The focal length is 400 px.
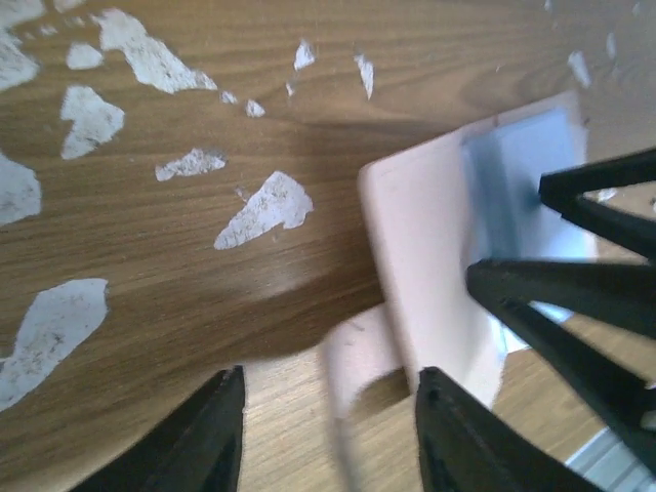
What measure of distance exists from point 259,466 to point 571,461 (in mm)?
195

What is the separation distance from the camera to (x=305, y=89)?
129 millimetres

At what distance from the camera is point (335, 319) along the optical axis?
5.51 inches

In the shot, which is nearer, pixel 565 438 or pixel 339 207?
pixel 339 207

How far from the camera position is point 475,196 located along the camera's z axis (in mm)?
159

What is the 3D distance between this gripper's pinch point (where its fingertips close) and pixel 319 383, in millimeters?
45

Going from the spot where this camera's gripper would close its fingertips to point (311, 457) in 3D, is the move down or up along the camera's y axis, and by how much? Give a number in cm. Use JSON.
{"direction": "down", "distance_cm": 3.8}

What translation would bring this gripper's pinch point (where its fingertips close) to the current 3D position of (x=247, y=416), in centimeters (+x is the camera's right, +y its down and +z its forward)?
(-2.6, 1.8, 3.1)

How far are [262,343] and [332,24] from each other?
0.350 ft

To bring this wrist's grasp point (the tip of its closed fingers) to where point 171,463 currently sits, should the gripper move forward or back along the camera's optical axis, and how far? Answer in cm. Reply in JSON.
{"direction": "back", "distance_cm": 3.8}

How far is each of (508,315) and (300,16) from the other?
0.390ft

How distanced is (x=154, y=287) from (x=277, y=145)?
0.182ft

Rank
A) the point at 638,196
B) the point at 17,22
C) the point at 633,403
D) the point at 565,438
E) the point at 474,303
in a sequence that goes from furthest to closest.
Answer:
the point at 638,196 → the point at 565,438 → the point at 474,303 → the point at 633,403 → the point at 17,22

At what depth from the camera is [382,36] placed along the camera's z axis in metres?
0.14

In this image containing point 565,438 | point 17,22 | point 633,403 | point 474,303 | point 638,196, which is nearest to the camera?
point 17,22

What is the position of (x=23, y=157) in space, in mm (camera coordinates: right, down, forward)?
(-71, -22, 94)

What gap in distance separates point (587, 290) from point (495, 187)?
0.07 metres

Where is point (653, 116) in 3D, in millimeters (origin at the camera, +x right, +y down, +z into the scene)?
(203, -83, 247)

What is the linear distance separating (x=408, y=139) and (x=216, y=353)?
10.1 centimetres

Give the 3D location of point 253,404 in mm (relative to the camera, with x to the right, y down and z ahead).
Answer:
(-23, 49, 127)

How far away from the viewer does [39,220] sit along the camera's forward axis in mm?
96

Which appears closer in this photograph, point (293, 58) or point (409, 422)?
point (293, 58)

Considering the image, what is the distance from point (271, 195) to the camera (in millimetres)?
125

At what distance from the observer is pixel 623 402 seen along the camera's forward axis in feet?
0.38

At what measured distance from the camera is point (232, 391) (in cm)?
8.9

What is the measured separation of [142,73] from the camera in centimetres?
10.5

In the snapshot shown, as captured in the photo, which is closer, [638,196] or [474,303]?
[474,303]
